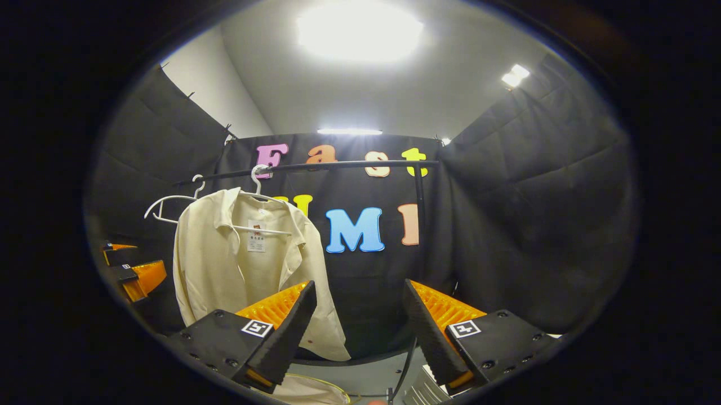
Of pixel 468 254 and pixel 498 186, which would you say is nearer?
pixel 498 186

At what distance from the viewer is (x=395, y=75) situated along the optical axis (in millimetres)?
1652

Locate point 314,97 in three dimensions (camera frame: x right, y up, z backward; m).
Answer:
(-0.648, 1.703, -1.980)

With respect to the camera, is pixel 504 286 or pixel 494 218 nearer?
pixel 504 286

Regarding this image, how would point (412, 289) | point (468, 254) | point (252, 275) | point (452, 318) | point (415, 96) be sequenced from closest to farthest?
point (452, 318), point (412, 289), point (252, 275), point (468, 254), point (415, 96)

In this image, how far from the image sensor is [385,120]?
8.399ft

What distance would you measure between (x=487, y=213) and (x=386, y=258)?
2.115 ft

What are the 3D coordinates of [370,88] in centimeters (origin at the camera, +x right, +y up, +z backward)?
(10.9, 177.0, -188.9)

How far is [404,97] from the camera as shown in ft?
6.72

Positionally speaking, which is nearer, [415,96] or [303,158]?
[303,158]

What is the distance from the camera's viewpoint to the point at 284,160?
117.5 cm

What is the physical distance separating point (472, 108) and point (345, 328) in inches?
132.46

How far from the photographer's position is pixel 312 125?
2.62 m

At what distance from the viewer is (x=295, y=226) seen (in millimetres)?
429

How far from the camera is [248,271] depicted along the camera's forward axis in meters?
0.35

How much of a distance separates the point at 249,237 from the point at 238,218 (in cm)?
6.1

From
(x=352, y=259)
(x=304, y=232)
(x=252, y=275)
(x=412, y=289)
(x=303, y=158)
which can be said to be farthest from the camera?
(x=303, y=158)

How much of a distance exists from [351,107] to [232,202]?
2.54m

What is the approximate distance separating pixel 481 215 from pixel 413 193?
1.598 ft

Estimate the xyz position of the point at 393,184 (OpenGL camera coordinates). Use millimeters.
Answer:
(209, 166, -1182)

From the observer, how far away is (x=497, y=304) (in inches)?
21.38

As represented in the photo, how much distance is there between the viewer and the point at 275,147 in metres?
1.19

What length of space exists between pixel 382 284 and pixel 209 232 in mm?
952
